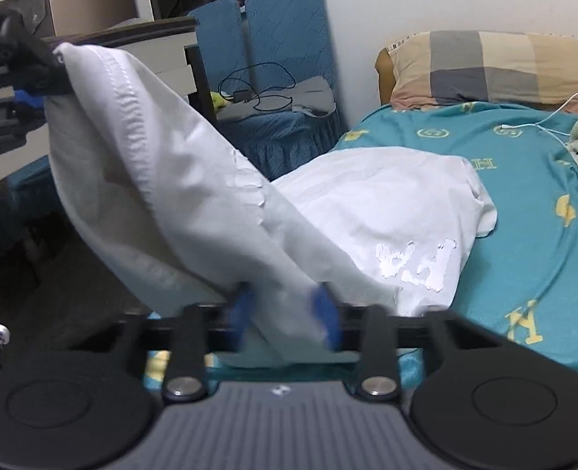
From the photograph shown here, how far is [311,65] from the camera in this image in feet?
4.085

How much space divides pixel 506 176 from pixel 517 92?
0.477 m

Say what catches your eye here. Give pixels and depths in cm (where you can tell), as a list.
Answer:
- teal bed sheet (524, 184): 42.1 cm
- white T-shirt (367, 210)
- white cable (538, 124)

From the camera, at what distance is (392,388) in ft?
0.187

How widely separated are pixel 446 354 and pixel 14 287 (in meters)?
1.909

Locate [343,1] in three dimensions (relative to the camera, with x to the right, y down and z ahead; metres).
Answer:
(0.224, -0.921, 1.076)

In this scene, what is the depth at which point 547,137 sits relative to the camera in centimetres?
55.0

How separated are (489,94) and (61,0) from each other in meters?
2.061

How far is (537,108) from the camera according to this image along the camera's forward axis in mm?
676

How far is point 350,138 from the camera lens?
2.482ft

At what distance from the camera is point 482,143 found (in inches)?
22.93

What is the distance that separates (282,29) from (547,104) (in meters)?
1.063

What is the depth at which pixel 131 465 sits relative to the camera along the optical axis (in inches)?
1.43

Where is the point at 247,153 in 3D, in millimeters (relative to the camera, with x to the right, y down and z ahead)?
(-147, -291, 1160)

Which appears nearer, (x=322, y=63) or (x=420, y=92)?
(x=420, y=92)

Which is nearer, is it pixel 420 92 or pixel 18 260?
pixel 420 92

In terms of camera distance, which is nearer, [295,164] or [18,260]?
[295,164]

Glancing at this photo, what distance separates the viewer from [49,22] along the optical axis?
3.848ft
